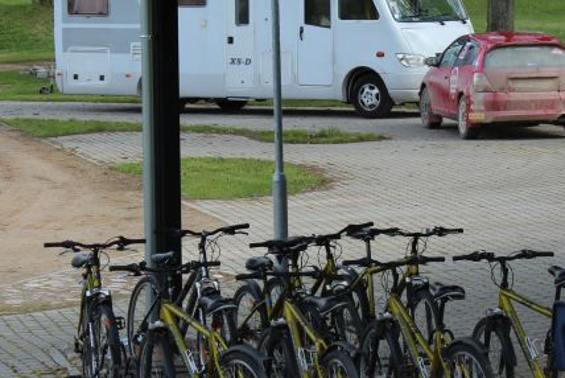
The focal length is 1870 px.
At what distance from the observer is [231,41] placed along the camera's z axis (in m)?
31.5

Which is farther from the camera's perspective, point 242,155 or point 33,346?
point 242,155

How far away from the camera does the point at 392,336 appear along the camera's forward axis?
31.5 ft

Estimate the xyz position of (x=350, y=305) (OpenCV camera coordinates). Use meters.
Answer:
(0.36, 0.62, 10.00)

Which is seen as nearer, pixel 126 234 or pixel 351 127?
pixel 126 234

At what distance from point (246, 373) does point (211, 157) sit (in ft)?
51.6

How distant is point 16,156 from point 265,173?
419 cm

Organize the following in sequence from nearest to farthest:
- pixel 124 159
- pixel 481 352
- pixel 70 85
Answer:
pixel 481 352, pixel 124 159, pixel 70 85

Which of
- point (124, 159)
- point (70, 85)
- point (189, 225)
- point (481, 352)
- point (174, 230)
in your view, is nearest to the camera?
point (481, 352)

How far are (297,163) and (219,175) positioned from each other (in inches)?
66.9

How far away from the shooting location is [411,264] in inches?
396

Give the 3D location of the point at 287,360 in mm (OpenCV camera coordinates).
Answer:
(24, 887, 9708)

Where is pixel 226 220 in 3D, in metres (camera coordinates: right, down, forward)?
(-0.58, 0.32, 19.43)

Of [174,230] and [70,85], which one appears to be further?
[70,85]

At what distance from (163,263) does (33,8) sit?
43.4m

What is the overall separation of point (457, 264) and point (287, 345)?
7.18m

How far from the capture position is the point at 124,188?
22.5 metres

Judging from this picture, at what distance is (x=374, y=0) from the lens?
30.3 metres

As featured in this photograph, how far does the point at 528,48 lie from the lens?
2709 centimetres

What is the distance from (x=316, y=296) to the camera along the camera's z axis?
1052cm

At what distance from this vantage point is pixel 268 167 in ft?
78.6

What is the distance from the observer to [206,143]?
27.1m

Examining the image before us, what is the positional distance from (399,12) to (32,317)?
17237mm
